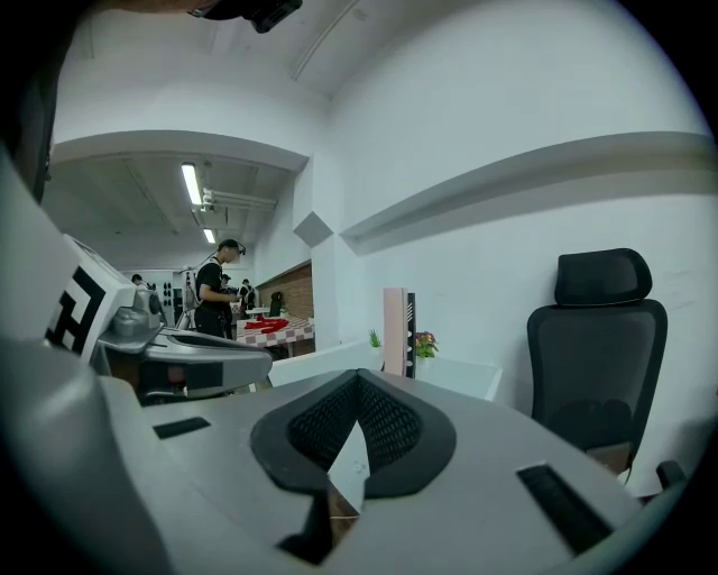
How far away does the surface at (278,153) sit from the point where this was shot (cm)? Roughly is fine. 104 cm.
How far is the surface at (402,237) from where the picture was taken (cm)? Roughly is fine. 90 cm.
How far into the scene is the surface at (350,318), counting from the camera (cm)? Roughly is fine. 112 cm.
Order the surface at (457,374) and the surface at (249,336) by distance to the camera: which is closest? The surface at (457,374).
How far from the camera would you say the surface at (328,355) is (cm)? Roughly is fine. 86 cm.
